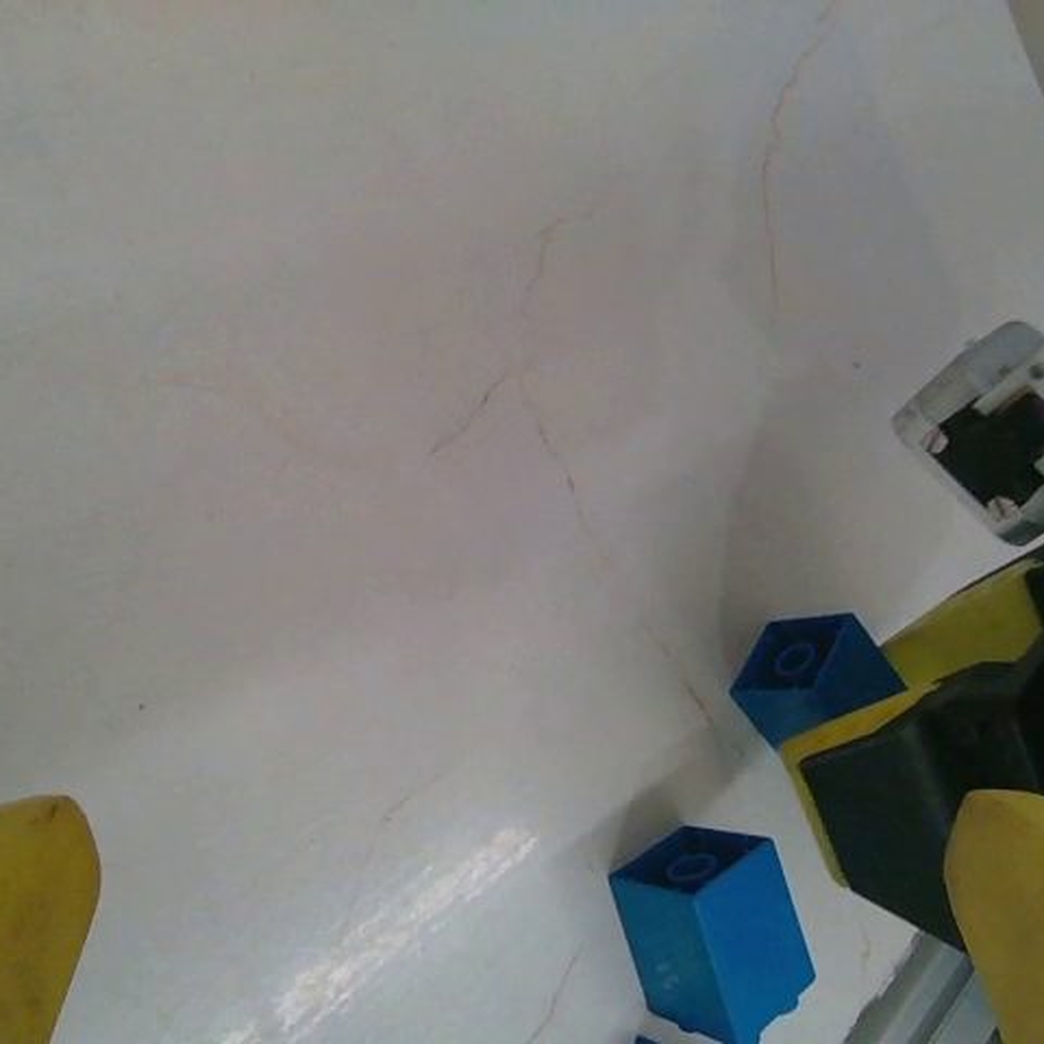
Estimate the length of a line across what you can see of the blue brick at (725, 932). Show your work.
Physical size ≈ 4.2 cm
Opposite edges: (635, 961), (793, 911)
Size in the image = √((793 − 635)² + (961 − 911)²) = 166 px
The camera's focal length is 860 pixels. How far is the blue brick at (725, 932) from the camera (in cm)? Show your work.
Depth = focal length × physical size ÷ size in the image = 860 × 4.2 ÷ 166 = 21.8 cm
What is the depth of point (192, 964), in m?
0.17
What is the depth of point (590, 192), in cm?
26.9
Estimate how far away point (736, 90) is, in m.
0.32
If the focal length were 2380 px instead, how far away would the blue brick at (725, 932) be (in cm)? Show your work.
Depth = focal length × physical size ÷ size in the image = 2380 × 4.2 ÷ 166 = 60.2 cm
